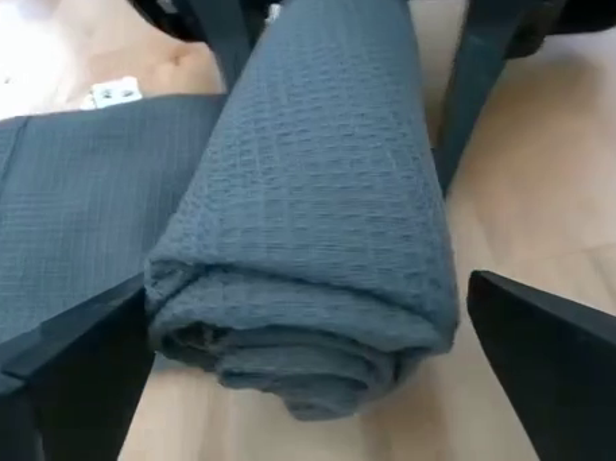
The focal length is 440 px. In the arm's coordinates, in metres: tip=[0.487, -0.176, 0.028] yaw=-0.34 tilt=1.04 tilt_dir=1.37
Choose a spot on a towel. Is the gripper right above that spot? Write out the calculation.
Towel: at (313, 206)
Spot straight below the gripper: (317, 299)
Offset right in the image ≈ 0.005 m
Offset up in the image ≈ 0.004 m
Image right, in the arm's axes = (cos(yaw), sin(yaw)) = (cos(-0.34), sin(-0.34)) = (0.943, -0.333)
Image up, in the arm's axes = (-sin(yaw), cos(yaw)) = (0.333, 0.943)
Move = offset right × image right + offset up × image up = 0.005 × (0.943, -0.333) + 0.004 × (0.333, 0.943) = (0.006, 0.002) m
New position = tip + move = (0.487, -0.176) + (0.006, 0.002) = (0.493, -0.174) m
Length of the move = √(0.006² + 0.002²) = 0.006 m
Lined up (within 0.02 m)? 0.006 < 0.02, so yes
